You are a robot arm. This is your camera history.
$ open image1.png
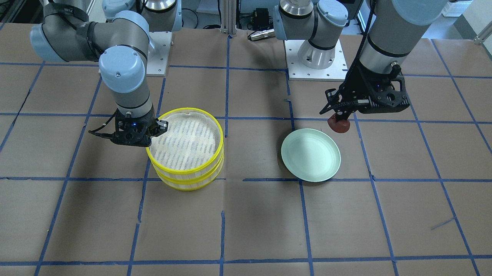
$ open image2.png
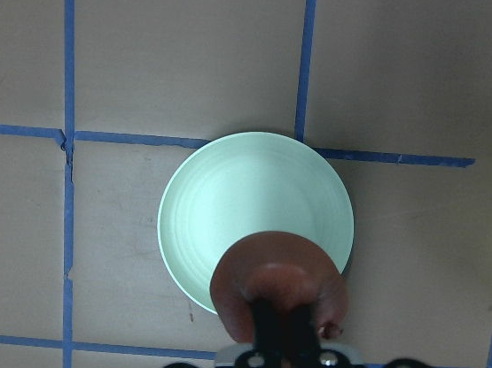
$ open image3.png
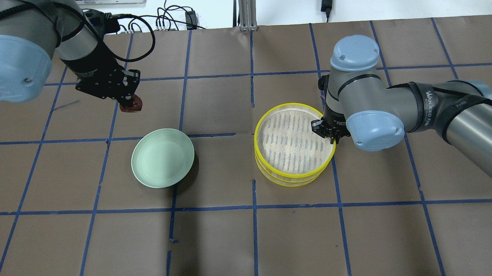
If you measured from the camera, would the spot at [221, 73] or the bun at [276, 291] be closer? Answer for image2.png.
The bun at [276, 291]

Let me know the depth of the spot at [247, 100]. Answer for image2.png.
Roughly 426 millimeters

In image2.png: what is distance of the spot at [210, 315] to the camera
Roughly 463 millimeters

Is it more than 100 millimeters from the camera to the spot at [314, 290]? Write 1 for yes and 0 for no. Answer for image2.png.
1

